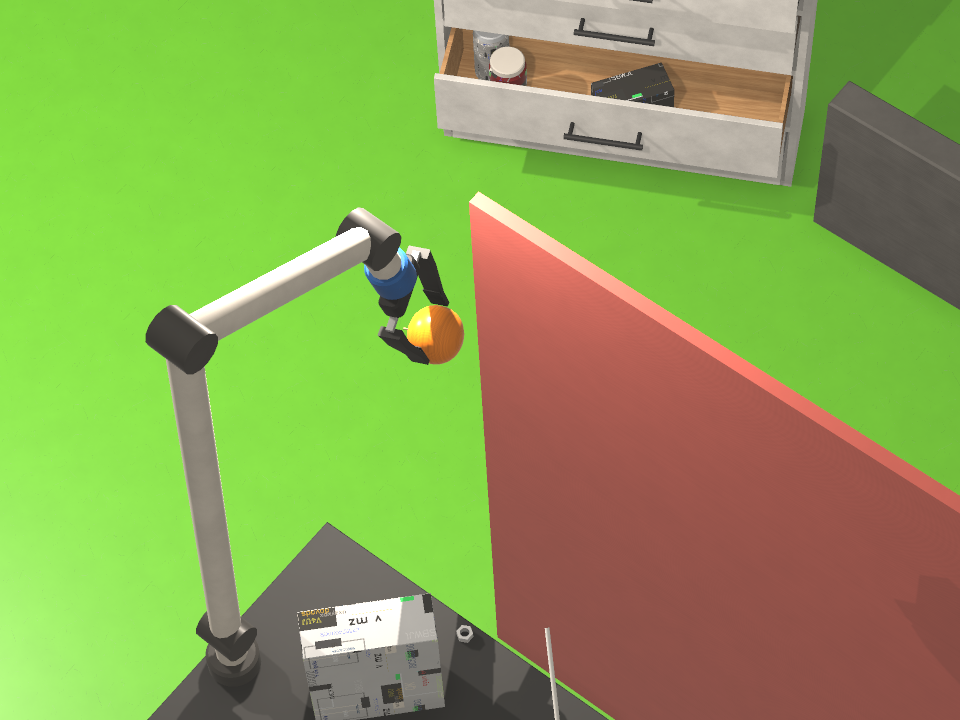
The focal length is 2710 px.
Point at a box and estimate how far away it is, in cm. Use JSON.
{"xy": [372, 658], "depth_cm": 331.8}
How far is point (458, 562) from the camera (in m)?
4.63
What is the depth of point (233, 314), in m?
2.93
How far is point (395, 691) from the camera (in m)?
3.41
